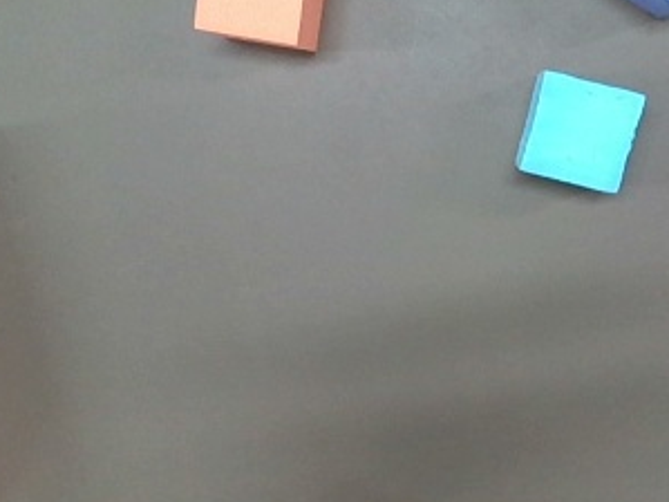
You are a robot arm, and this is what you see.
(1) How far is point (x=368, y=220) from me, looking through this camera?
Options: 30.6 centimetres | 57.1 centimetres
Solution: 57.1 centimetres
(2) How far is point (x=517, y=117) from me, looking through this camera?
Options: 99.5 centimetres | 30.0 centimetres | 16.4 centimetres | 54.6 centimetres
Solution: 54.6 centimetres
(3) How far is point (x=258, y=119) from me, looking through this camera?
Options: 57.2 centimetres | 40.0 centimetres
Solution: 57.2 centimetres
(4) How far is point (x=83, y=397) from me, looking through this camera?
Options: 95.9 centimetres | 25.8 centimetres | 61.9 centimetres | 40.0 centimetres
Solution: 61.9 centimetres
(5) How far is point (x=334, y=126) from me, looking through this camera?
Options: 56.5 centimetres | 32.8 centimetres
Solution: 56.5 centimetres
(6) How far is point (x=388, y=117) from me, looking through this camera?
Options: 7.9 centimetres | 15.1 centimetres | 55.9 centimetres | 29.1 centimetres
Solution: 55.9 centimetres
